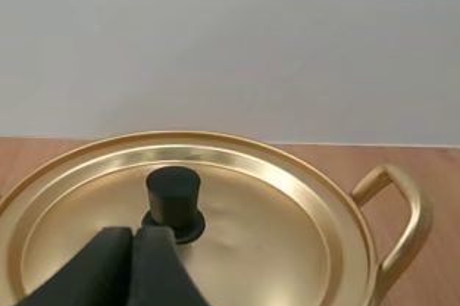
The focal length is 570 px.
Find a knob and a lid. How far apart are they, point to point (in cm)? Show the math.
Knob: at (172, 197), depth ≈ 23.1 cm
Lid: at (285, 255), depth ≈ 24.2 cm
Offset in the image plane ≈ 5.4 cm
Depth offset = 24.2 - 23.1 = 1.1 cm
Total distance = √(offset in the image plane² + depth offset²) = √(5.4² + 1.1²) = 5.5 cm
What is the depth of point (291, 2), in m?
0.397
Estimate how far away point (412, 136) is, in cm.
44.7
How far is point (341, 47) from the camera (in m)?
0.413
